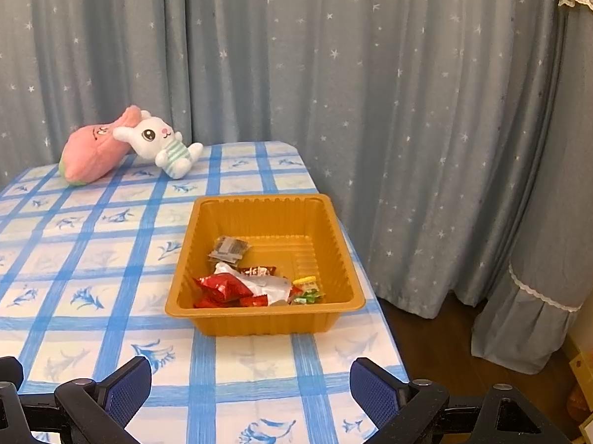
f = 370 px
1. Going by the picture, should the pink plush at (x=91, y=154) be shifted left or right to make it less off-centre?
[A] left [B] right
B
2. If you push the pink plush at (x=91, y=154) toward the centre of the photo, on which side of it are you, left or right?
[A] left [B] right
A
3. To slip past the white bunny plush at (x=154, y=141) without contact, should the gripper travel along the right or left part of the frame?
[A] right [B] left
A
